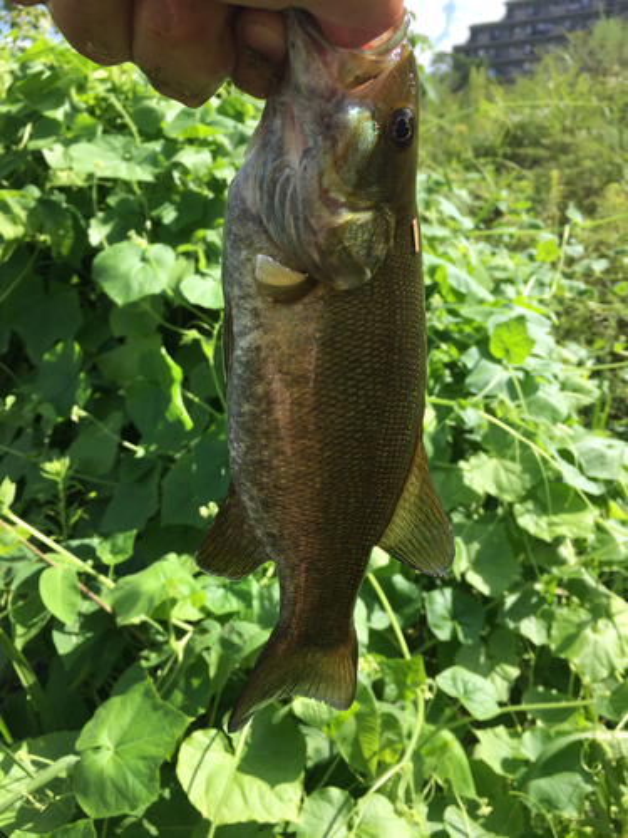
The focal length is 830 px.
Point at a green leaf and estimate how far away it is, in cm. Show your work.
Position in the image: (126, 751)
Opposite edges: (91, 817), (156, 693)
Apparent size = √((156 − 91)² + (817 − 693)²) = 140 px
Physical size ≈ 8.0 cm
Distance = focal length × physical size / apparent size = 830 × 8.0 / 140 = 47.4 cm
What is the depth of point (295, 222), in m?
0.331
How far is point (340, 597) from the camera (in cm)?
38.5
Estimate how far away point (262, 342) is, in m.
0.348
